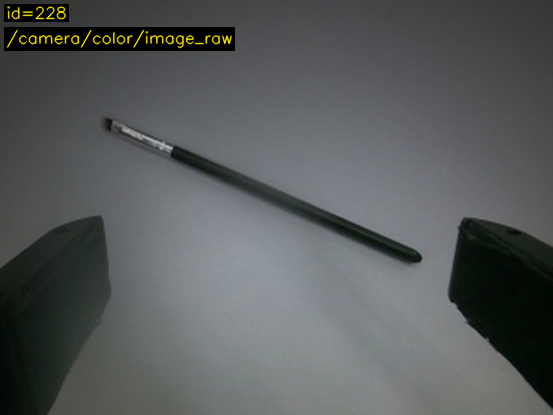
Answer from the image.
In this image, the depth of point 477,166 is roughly 18 cm.
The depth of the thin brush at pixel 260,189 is 17 cm.
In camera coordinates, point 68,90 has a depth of 17 cm.
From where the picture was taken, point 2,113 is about 16 cm away.
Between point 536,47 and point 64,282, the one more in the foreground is point 64,282.
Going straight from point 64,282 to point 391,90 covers 16 cm.
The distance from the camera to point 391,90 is 18 cm.
